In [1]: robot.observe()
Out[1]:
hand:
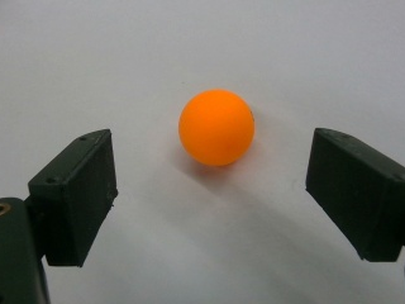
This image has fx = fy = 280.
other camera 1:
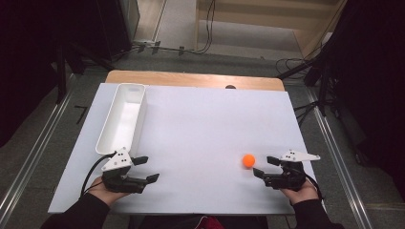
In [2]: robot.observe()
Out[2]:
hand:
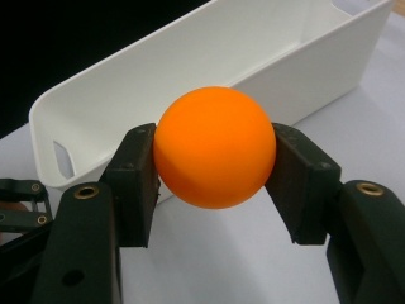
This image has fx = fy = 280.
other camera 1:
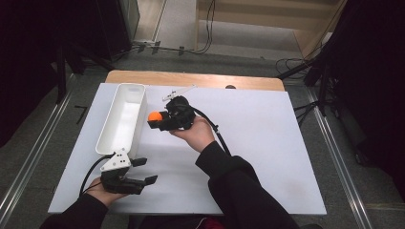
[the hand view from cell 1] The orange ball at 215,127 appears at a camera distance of 13 centimeters.
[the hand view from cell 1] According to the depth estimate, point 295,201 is 14 centimeters from the camera.
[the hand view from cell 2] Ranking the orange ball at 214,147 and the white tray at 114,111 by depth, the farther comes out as the white tray.
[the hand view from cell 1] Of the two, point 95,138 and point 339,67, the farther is point 339,67.
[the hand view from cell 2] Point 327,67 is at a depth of 21 centimeters.
